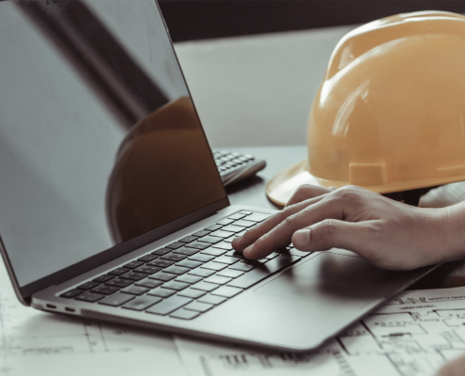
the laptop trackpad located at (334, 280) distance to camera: 0.648 metres
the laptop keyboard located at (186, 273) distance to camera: 0.666 metres
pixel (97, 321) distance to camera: 0.624 metres
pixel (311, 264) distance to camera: 0.683 metres
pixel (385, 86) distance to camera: 0.863 metres
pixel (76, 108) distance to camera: 0.718 metres
